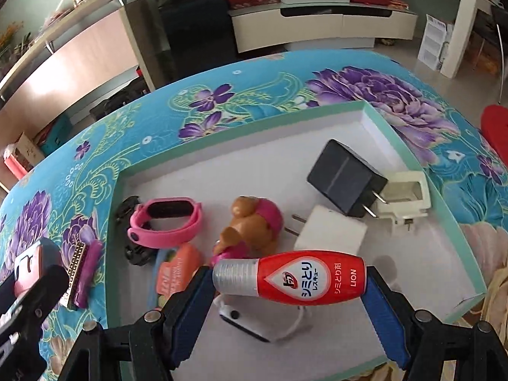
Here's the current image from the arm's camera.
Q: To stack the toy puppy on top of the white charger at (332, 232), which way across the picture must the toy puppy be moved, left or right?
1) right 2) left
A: 1)
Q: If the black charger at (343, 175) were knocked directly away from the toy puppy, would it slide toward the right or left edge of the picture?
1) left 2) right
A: 2)
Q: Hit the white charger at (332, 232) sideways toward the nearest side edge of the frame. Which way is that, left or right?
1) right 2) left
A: 1)
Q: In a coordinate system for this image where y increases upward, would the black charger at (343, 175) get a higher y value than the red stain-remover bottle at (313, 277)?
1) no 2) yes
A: 2)
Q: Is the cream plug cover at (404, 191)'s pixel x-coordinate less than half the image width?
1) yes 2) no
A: 2)
